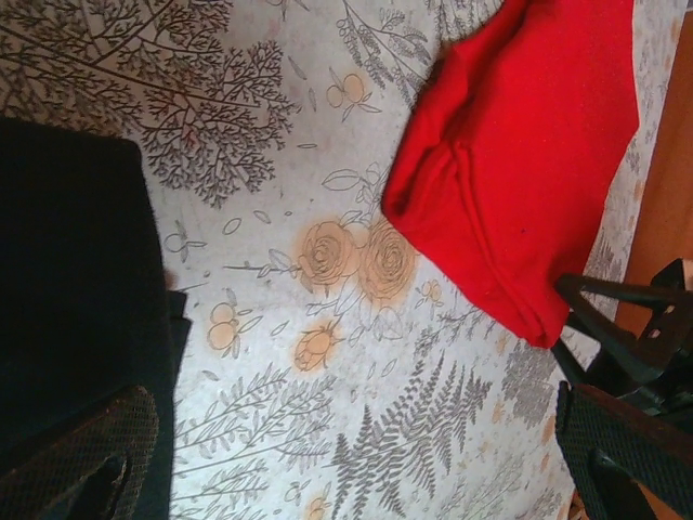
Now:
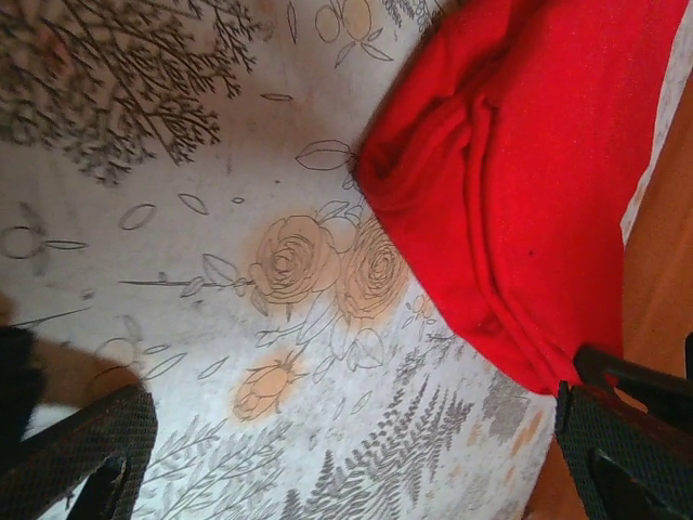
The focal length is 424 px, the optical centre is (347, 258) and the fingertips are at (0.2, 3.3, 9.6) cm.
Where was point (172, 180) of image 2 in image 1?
[249, 203]
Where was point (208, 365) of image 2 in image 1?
[276, 326]
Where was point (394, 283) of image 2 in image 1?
[404, 271]
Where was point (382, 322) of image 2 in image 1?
[398, 302]
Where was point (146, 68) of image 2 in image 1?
[233, 139]
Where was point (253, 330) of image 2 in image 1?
[304, 303]
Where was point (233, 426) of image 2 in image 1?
[295, 373]
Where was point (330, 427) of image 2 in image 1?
[366, 385]
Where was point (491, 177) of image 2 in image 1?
[478, 191]
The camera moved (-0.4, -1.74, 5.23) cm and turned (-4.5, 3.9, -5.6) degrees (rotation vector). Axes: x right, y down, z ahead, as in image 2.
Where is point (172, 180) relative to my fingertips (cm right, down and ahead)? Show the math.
In image 1: (249, 203)
Lens distortion: small
Without the rotation = (249, 203) rotated by (4.5, -3.9, 5.6) degrees = (224, 156)
Parallax in x = 224 - 172 = 52 px
Pixels from centre = 224 - 347 = -123 px
Depth = (focal length × move right - pixels from centre × move ahead) / parallax = (424 × (-0.4) - (-123) × 5.23) / 52 = (-169.6 - (-643.29)) / 52 = 473.69 / 52 = 9.1 cm
Right of the camera = (x - centre x) × depth / focal length = (172 - 347) × 9.1 / 424 = -3.8 cm
Down from the camera = (y - centre y) × depth / focal length = (180 - 258) × 9.1 / 424 = -1.7 cm
From the fingertips = (right, down, depth) - fingertips = (-3.8, -1.7, 9.1) - (0.2, 3.3, 9.6) = (-4.0, -5.0, -0.5) cm
Between the fingers? no
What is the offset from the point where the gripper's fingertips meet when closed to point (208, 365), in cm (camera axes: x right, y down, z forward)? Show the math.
In image 1: (276, 326)
Lens distortion: small
Without the rotation = (276, 326) rotated by (4.5, -3.9, 5.6) degrees = (242, 284)
Parallax in y = 284 - 365 = -81 px
Pixels from centre = 284 - 258 = 26 px
Depth = (focal length × move down - pixels from centre × move ahead) / parallax = (424 × (-1.74) - 26 × 5.23) / (-81) = (-737.76 - 135.98) / (-81) = -873.74 / (-81) = 10.8 cm
Right of the camera = (x - centre x) × depth / focal length = (208 - 347) × 10.8 / 424 = -3.5 cm
Down from the camera = (y - centre y) × depth / focal length = (365 - 258) × 10.8 / 424 = 2.7 cm
From the fingertips = (right, down, depth) - fingertips = (-3.5, 2.7, 10.8) - (0.2, 3.3, 9.6) = (-3.7, -0.6, 1.2) cm
Between the fingers? maybe
